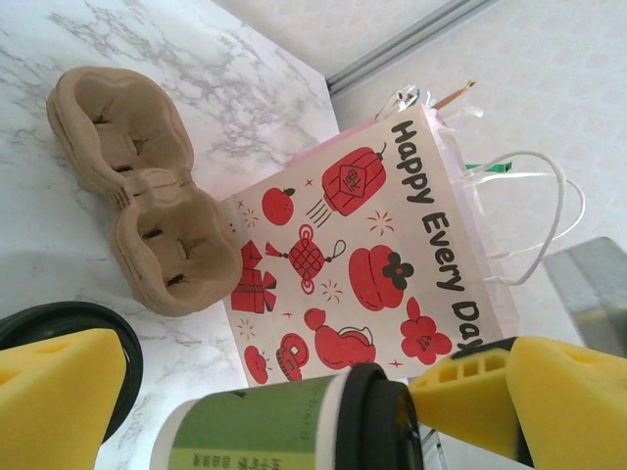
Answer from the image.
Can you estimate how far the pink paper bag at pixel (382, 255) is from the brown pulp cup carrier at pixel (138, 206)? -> I'd say 0.203 m.
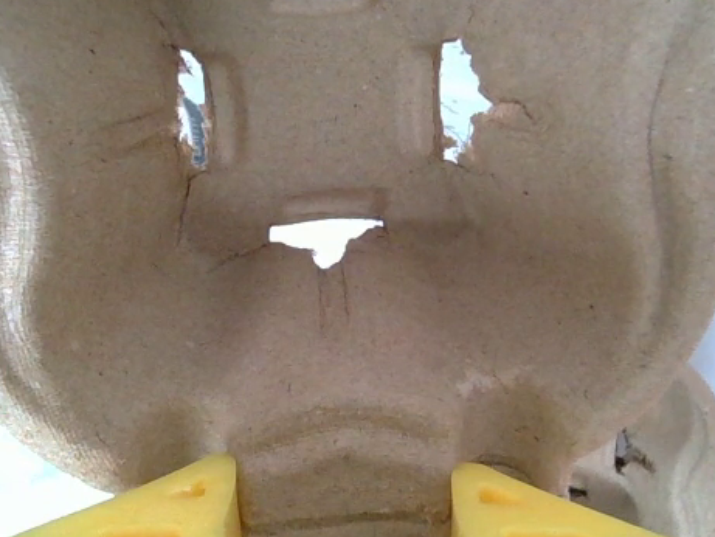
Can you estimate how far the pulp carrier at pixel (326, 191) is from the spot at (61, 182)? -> I'd say 0.046 m.
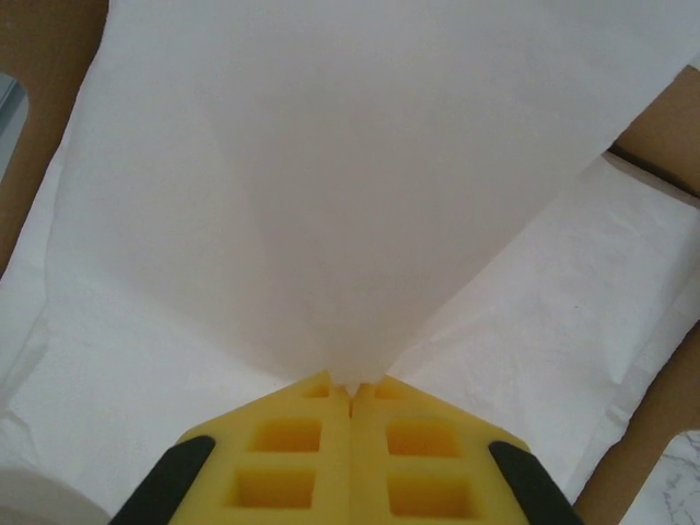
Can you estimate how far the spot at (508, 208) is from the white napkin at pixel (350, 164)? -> I'd say 0.041 m.
